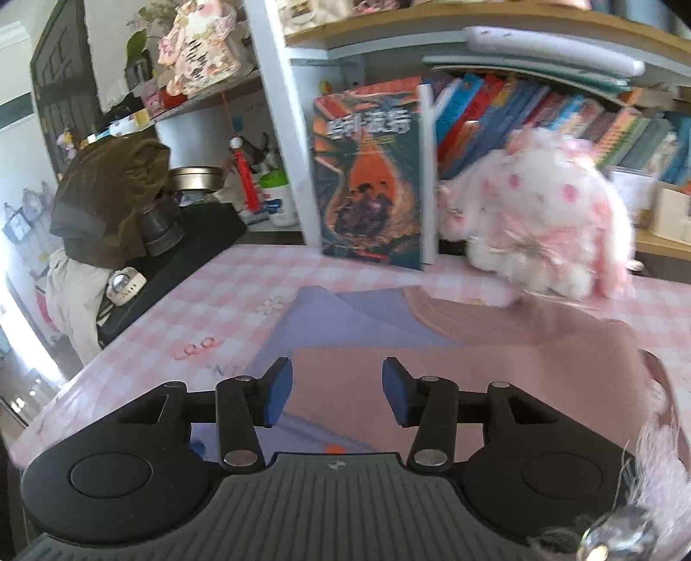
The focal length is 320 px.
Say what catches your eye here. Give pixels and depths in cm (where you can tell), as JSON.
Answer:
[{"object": "pink-and-white checked cloth", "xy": [225, 298], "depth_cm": 43.8}, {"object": "white-and-pink plush toy", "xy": [540, 216], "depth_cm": 27.4}, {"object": "pale wall", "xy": [17, 143]}]

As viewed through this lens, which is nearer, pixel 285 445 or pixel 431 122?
pixel 285 445

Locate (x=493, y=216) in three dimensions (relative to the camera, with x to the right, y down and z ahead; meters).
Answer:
(0.180, -0.080, 0.326)

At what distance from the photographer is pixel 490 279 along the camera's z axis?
35.0 centimetres

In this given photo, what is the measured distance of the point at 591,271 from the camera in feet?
0.865

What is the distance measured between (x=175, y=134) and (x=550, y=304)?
32.60 inches

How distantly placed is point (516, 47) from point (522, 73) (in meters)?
0.081

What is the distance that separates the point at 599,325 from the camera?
0.714 ft

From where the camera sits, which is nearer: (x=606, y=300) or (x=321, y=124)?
(x=606, y=300)

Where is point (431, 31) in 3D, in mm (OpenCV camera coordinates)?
(140, -367, 337)

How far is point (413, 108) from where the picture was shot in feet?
1.038

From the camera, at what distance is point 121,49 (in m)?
0.782

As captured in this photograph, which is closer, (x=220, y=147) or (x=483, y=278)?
(x=483, y=278)

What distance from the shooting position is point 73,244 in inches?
18.42

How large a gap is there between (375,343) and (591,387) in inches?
7.94

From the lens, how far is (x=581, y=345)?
0.219 metres

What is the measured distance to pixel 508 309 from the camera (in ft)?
0.964

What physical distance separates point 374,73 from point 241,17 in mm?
301
